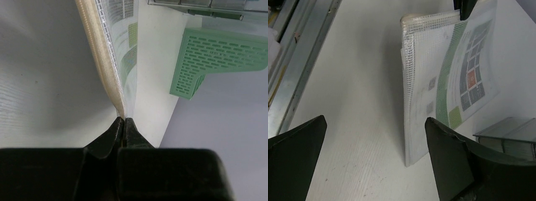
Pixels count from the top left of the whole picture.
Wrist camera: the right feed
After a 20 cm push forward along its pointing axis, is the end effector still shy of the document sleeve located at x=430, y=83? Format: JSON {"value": false}
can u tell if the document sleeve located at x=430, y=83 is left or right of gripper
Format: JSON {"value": "right"}
